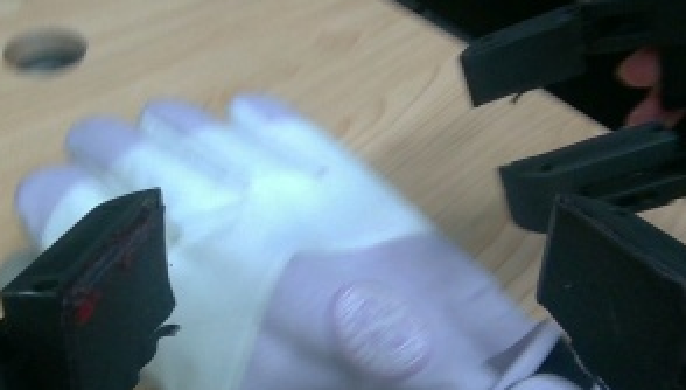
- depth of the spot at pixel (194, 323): 14 cm
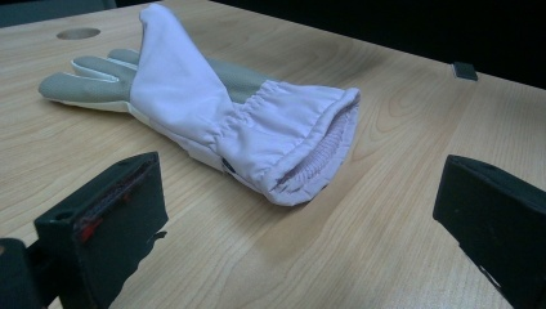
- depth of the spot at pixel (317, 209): 16 cm
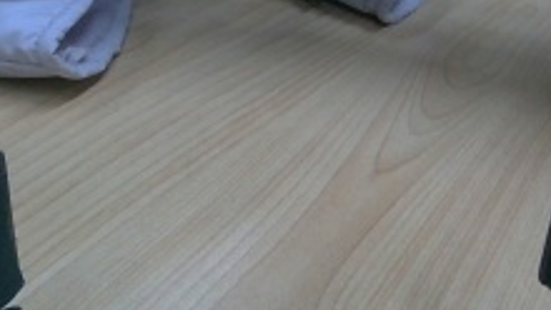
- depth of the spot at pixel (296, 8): 30 cm
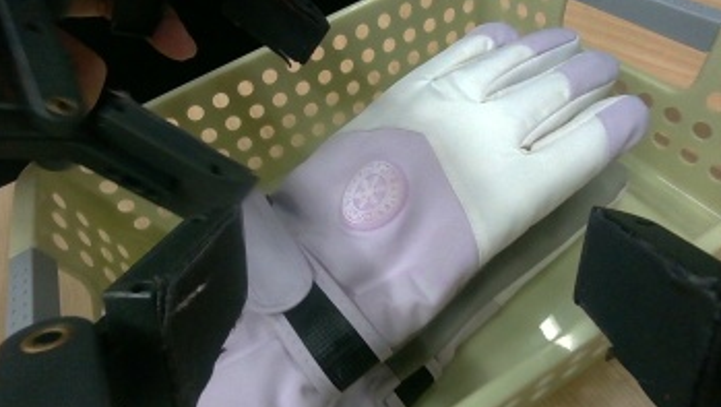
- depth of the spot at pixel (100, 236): 24 cm
